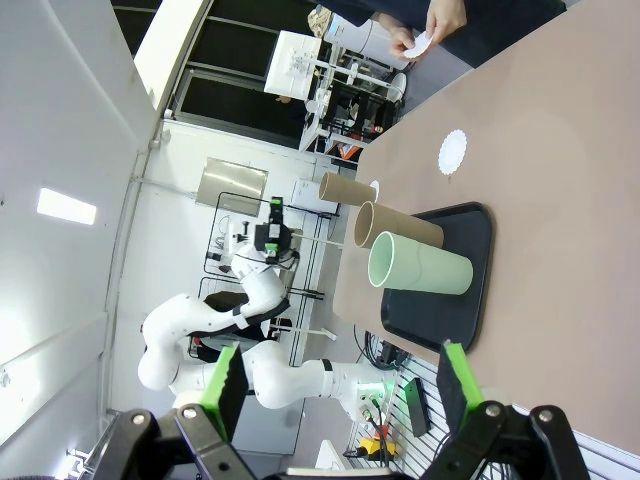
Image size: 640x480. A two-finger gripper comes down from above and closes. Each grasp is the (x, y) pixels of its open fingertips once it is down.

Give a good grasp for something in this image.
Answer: [[395, 291], [403, 233]]

